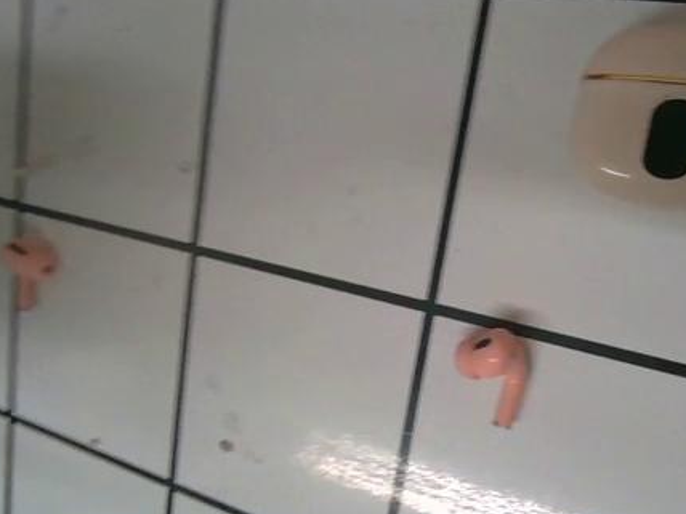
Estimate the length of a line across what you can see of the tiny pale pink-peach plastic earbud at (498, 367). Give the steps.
Physical size ~ 2.6 cm
Endpoints: (475, 333), (522, 402)
Size in pixels = sqrt((522 - 475)**2 + (402 - 333)**2) = 83 px
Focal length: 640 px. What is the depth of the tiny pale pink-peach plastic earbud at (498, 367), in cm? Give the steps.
Distance = focal length * physical size / size in pixels = 640 * 2.6 / 83 = 20.0 cm
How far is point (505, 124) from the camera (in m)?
0.192
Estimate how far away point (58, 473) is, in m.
0.291
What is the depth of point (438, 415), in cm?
21.3
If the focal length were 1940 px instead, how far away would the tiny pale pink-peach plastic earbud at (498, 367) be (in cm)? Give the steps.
Distance = focal length * physical size / size in pixels = 1940 * 2.6 / 83 = 60.8 cm
